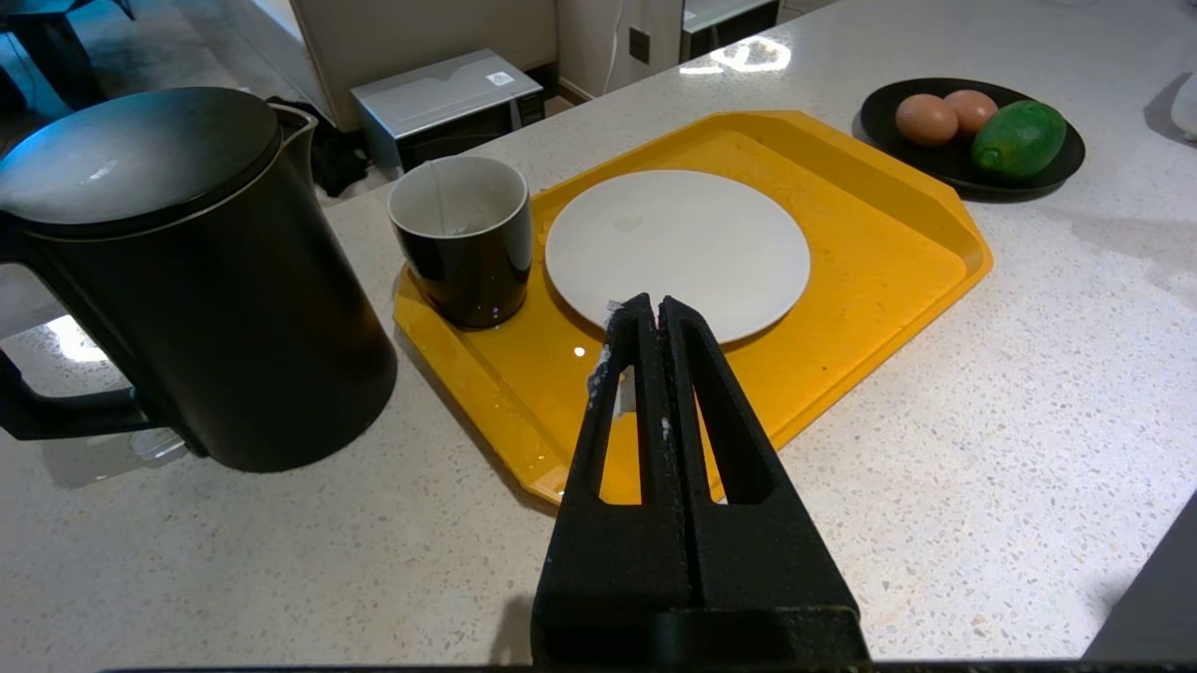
Prompt: Give your best guess for how wide the mug is. Report lengths in centimeters. Answer in JSON.
Response: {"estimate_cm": 8.4}

Prompt: which one is more distant the yellow tray or the kettle
Answer in JSON.
Response: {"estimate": "yellow tray"}

Prompt: Where along the depth axis is the mug, counting from the camera (centimeters)? Answer in JSON.
Response: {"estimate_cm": 36.6}

Prompt: How far does the mug extend at its longest (centimeters)? Answer in JSON.
Response: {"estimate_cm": 11.9}

